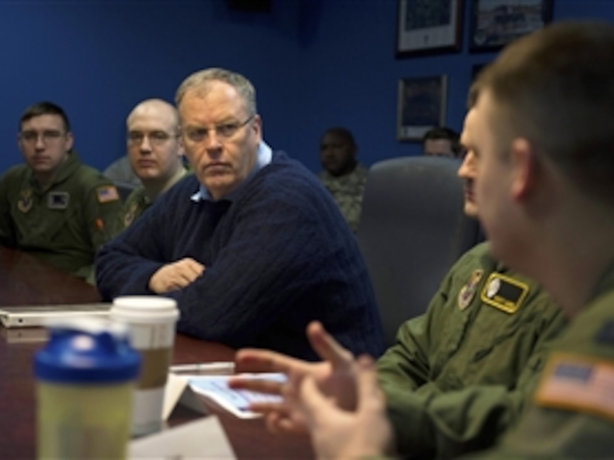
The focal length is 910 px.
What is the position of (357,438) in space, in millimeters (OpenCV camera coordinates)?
(50, 207, 899)

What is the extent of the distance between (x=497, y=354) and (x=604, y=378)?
25.6 inches

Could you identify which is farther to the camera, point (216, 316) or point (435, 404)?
point (216, 316)

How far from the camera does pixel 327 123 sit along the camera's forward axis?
22.0ft

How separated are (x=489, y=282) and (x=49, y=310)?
104 cm

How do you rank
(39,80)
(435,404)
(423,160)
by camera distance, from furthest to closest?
(39,80)
(423,160)
(435,404)

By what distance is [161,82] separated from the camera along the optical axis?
253 inches

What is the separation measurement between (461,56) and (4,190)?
2748 mm

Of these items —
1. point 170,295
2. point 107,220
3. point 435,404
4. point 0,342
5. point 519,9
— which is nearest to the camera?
point 435,404

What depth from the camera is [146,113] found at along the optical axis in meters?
3.71

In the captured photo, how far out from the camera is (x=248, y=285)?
1.99 meters

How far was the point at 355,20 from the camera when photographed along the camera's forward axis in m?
6.40

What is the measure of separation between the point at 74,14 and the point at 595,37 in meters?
5.65

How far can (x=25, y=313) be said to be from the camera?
1972 mm

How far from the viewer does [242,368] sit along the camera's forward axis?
137 cm

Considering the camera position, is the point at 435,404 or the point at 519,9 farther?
the point at 519,9

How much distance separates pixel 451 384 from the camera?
1481mm

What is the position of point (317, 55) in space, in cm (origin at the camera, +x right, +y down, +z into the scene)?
(8, -131, 680)

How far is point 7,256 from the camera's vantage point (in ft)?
11.2

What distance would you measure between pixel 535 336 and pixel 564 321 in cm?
6

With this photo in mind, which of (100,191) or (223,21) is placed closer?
(100,191)

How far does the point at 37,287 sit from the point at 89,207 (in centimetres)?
154

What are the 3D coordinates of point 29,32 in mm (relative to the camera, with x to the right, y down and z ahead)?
(-1818, -1294, 5950)
